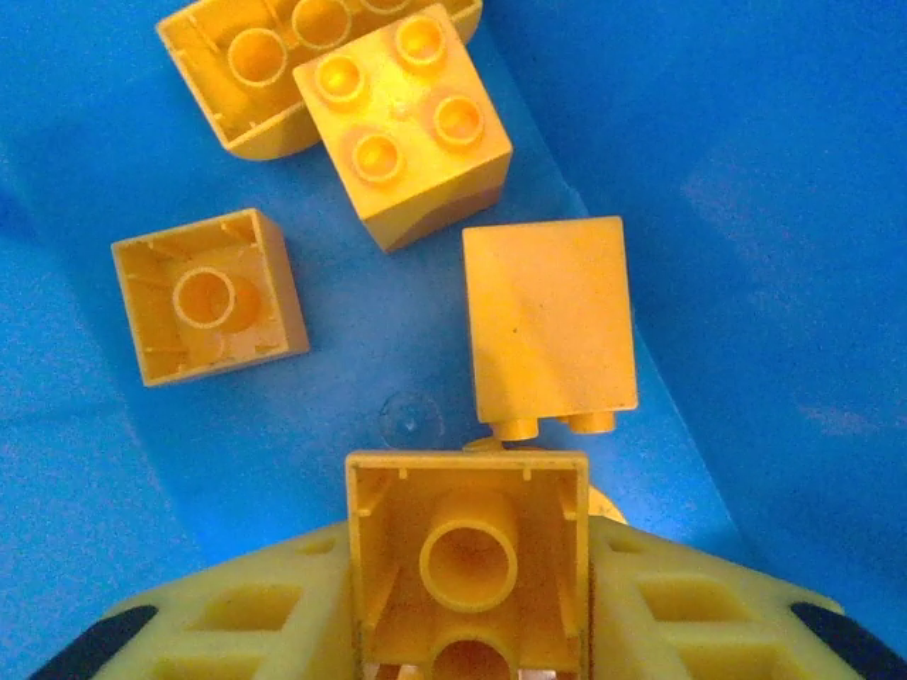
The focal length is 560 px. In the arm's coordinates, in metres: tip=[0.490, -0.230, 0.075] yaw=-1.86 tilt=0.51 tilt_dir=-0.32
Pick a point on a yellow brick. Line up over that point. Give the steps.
Yellow brick: at (468, 560)
Spot straight below the gripper: (468, 550)
Offset right in the picture ~ 0.000 m
Offset up in the picture ~ 0.002 m
Picture right, in the arm's axes = (cos(yaw), sin(yaw)) = (cos(-1.86), sin(-1.86)) = (-0.285, -0.958)
Picture up, in the arm's axes = (-sin(yaw), cos(yaw)) = (0.958, -0.285)
Move = offset right * picture right + offset up * picture up = 0.000 * (-0.285, -0.958) + 0.002 * (0.958, -0.285) = (0.002, -0.001) m
Target = tip + move = (0.490, -0.230) + (0.002, -0.001) = (0.492, -0.231) m
Length of the move = sqrt(0.002**2 + (-0.001)**2) = 0.002 m
Lined up before the move (within 0.02 m)? 0.002 < 0.02, so yes
